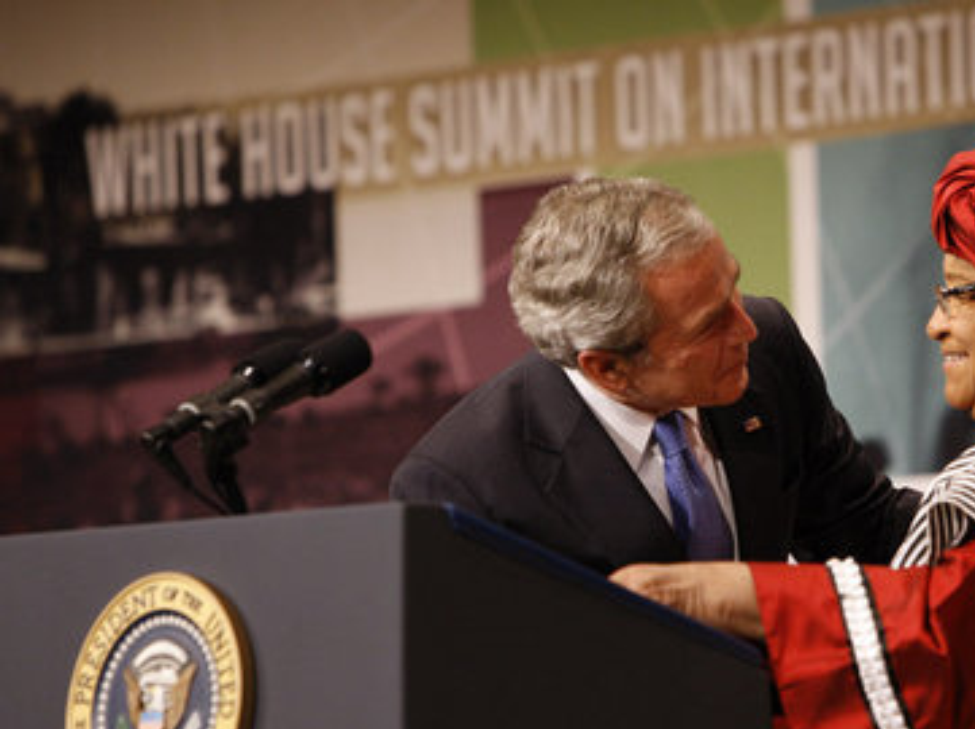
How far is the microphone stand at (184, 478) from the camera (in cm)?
530.2
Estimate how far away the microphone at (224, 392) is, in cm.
534.6
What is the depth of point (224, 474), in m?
5.33
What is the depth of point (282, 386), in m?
5.42
